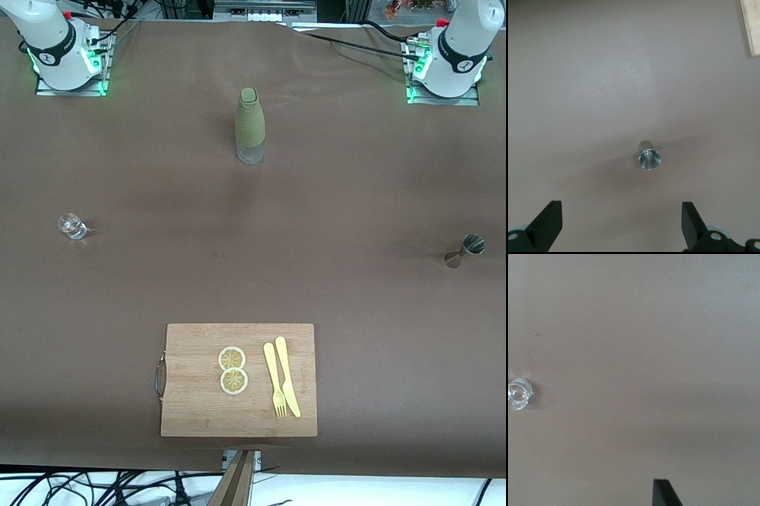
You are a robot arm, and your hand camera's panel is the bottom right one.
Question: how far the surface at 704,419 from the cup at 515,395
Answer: About 370 mm.

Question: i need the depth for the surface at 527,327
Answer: About 536 mm.

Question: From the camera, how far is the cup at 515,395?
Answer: About 560 mm.

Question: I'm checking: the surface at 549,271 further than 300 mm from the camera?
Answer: Yes.

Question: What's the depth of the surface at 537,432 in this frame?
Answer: About 582 mm.

